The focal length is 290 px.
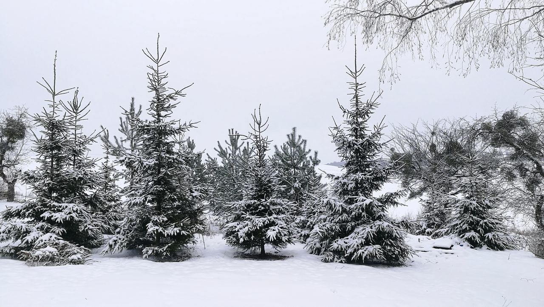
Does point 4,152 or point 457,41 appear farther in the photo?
point 4,152

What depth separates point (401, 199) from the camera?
28.0 meters

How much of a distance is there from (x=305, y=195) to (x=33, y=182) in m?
9.29

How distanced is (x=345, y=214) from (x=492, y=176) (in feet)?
21.7

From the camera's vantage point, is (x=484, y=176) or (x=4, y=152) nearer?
(x=484, y=176)

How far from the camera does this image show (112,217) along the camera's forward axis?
10195 mm

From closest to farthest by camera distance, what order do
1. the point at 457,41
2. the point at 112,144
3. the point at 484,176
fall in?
the point at 457,41
the point at 484,176
the point at 112,144

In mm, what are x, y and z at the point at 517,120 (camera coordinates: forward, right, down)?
(12922, 11050, -1490)

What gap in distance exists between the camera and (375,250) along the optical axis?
319 inches

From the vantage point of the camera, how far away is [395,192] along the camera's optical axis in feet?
28.1

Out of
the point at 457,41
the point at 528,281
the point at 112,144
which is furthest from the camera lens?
the point at 112,144

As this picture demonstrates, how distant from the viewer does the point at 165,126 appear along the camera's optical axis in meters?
9.01

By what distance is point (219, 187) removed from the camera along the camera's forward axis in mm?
15867

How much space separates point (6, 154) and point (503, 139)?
27473 mm

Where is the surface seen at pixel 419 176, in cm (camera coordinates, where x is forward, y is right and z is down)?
(1861, 953, 146)

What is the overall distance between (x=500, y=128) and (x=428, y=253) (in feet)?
24.3

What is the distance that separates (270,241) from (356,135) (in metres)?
4.40

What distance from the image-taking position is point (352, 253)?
8.73 m

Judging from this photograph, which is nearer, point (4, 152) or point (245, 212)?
point (245, 212)

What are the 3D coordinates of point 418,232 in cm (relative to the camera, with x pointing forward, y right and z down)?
(1644, 839, 454)

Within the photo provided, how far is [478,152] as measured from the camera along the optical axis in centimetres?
1698

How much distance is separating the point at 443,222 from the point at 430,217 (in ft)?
3.50

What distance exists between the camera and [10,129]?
1712 centimetres
